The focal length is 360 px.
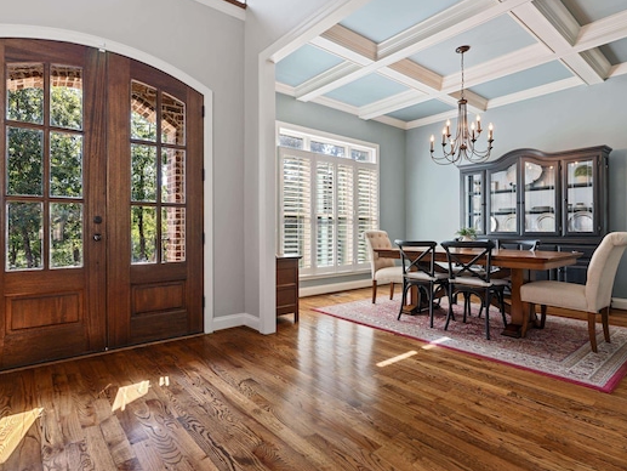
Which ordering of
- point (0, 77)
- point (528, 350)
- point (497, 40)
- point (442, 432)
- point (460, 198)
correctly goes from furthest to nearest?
point (460, 198) → point (497, 40) → point (528, 350) → point (0, 77) → point (442, 432)

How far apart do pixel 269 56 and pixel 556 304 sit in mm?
3342

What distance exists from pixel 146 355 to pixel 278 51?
2.88 metres

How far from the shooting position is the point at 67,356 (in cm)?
265

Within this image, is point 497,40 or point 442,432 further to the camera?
point 497,40

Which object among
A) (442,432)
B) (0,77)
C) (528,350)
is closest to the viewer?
(442,432)

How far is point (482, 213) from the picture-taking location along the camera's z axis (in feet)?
18.1

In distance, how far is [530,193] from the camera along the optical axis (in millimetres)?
5044

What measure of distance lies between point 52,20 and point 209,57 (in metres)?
1.25

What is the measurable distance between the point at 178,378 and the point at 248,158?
2.11 metres

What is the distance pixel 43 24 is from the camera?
249 centimetres

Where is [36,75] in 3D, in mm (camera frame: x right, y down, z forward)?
(-2017, -1163, 2502)

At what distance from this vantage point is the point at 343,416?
1955mm

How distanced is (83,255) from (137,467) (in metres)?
1.78

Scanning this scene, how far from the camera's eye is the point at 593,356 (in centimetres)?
293

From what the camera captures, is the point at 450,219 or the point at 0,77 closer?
the point at 0,77

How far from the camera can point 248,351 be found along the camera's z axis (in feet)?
9.67

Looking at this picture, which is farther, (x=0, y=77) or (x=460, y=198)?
(x=460, y=198)

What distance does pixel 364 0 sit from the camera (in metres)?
2.66

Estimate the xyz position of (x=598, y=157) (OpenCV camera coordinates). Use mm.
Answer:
(3380, -938, 4494)

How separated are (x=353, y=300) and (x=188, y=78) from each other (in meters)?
3.38

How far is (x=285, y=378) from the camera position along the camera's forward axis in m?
2.44

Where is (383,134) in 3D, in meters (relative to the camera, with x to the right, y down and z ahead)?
(1.24, -1.81, 6.49)
